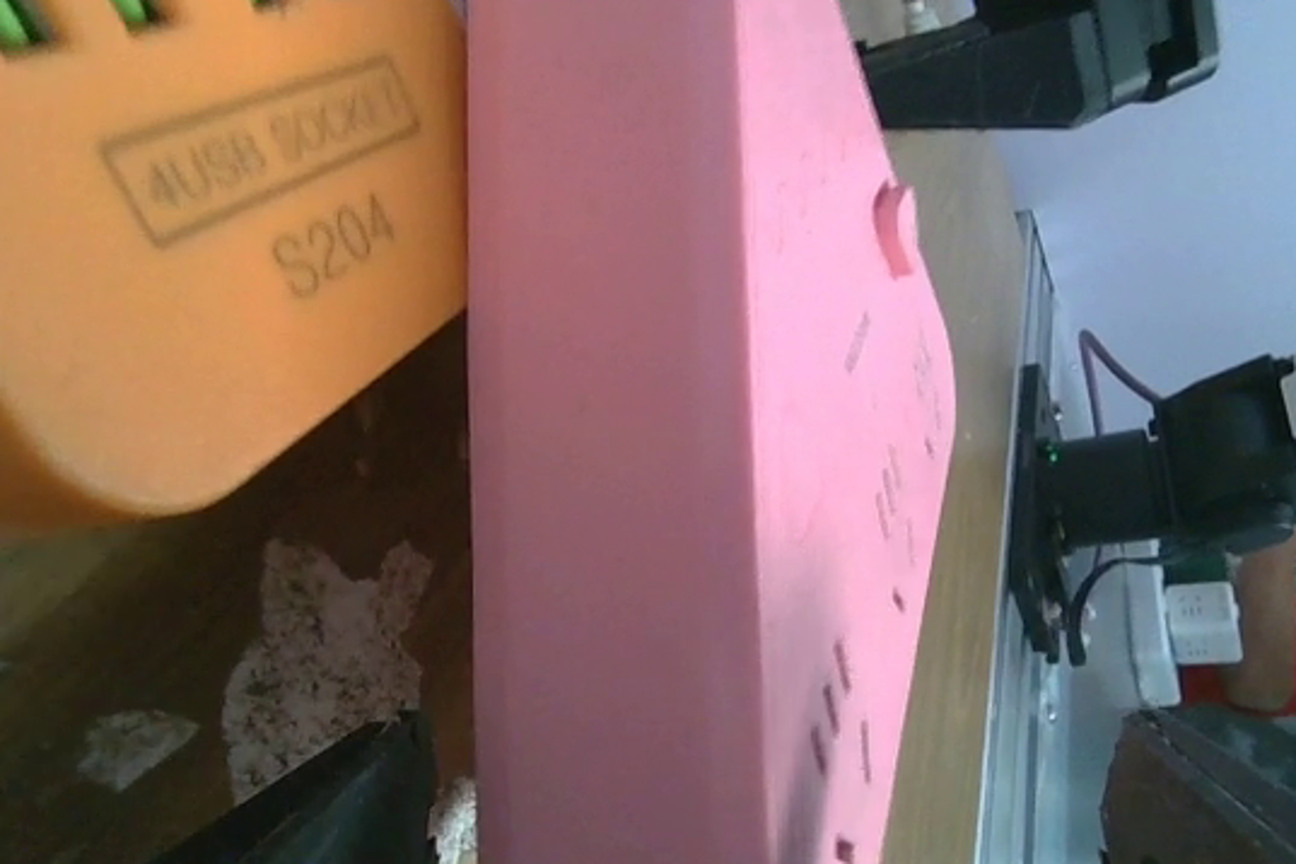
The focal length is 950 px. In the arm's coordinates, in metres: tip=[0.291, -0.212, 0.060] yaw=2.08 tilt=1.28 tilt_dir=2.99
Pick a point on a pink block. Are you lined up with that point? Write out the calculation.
Pink block: pixel (691, 452)
Where the gripper would land if lowered vertically: (766, 776)
Offset right in the image ≈ -0.025 m
Offset up in the image ≈ 0.025 m
Image right, in the arm's axes = (cos(yaw), sin(yaw)) = (cos(2.08), sin(2.08)) = (-0.487, 0.873)
Image up, in the arm's axes = (-sin(yaw), cos(yaw)) = (-0.873, -0.487)
Move = offset right × image right + offset up × image up = -0.025 × (-0.487, 0.873) + 0.025 × (-0.873, -0.487) = (-0.010, -0.034) m
Goal = tip + move = (0.291, -0.212) + (-0.010, -0.034) = (0.281, -0.246) m
Distance to move = √((-0.010)² + (-0.034)²) = 0.035 m
Lined up (within 0.02 m)? 0.035 ≥ 0.02, so no
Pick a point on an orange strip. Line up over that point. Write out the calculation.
Orange strip: pixel (211, 211)
Where the gripper would land if lowered vertically: (766, 776)
Offset right in the image ≈ -0.060 m
Offset up in the image ≈ 0.034 m
Image right, in the arm's axes = (cos(yaw), sin(yaw)) = (cos(2.08), sin(2.08)) = (-0.487, 0.873)
Image up, in the arm's axes = (-sin(yaw), cos(yaw)) = (-0.873, -0.487)
Move = offset right × image right + offset up × image up = -0.060 × (-0.487, 0.873) + 0.034 × (-0.873, -0.487) = (0.000, -0.069) m
Goal = tip + move = (0.291, -0.212) + (0.000, -0.069) = (0.291, -0.281) m
Distance to move = √(0.000² + (-0.069)²) = 0.069 m
Already lined up (within 0.02 m)? 0.069 ≥ 0.02, so no
